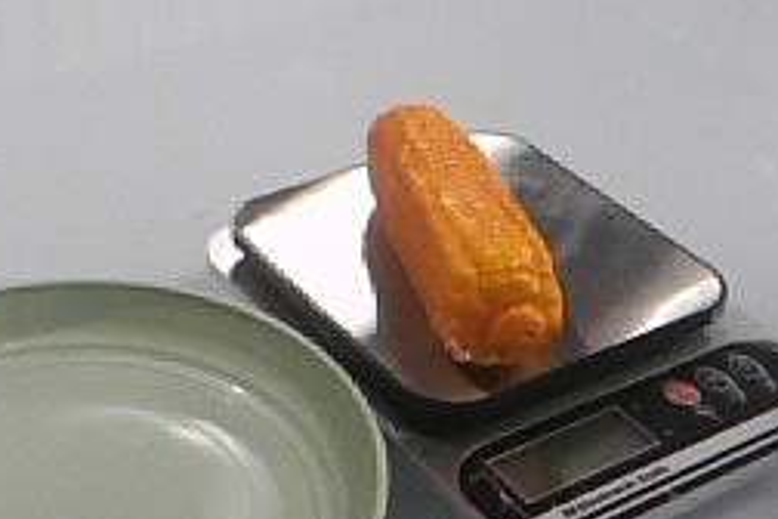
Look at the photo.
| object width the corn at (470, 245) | 0.042 m. |
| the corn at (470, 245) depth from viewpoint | 0.474 m. |
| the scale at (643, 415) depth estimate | 0.490 m. |
